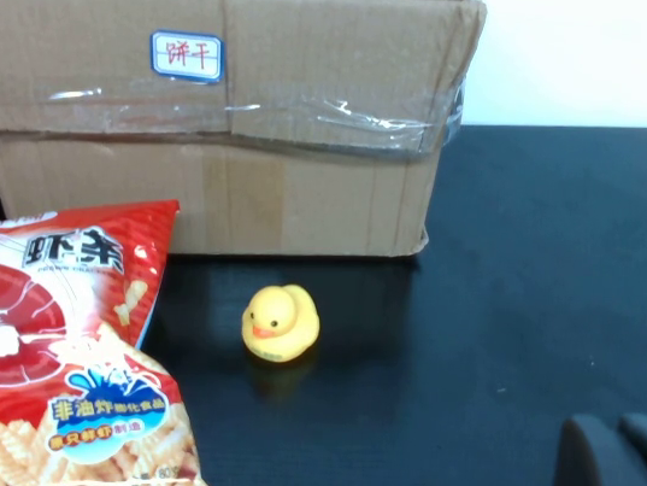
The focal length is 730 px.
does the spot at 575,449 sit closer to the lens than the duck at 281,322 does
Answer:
yes
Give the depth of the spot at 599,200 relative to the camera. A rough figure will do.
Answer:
601 millimeters
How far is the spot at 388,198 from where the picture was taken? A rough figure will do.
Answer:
487 millimeters
